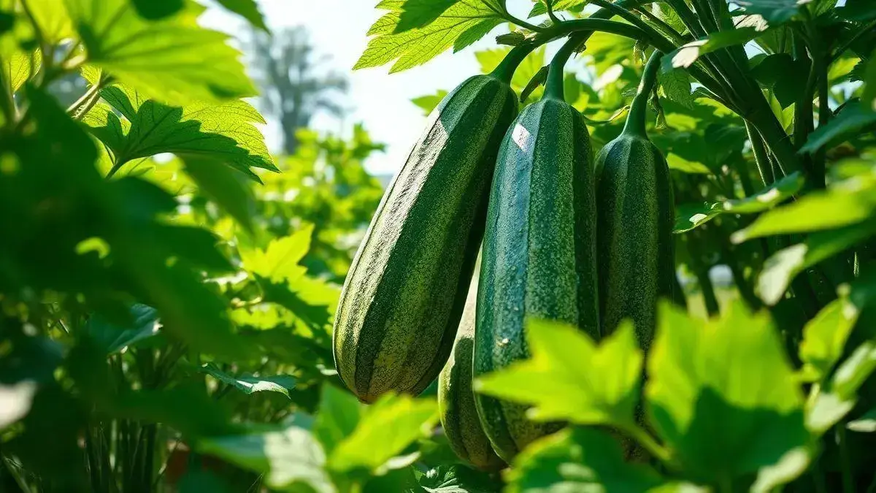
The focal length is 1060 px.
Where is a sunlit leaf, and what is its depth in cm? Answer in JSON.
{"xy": [723, 393], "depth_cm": 51.8}
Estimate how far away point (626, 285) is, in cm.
82.3
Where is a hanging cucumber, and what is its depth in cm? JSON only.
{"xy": [534, 247], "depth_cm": 78.2}
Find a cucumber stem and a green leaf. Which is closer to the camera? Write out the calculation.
Cucumber stem: pixel (643, 97), depth ≈ 90.0 cm
Green leaf: pixel (179, 131), depth ≈ 78.6 cm
Compare the depths: 78.6 < 90.0
Closer to the camera: green leaf
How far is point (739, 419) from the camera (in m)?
0.515
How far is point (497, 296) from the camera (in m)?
0.779
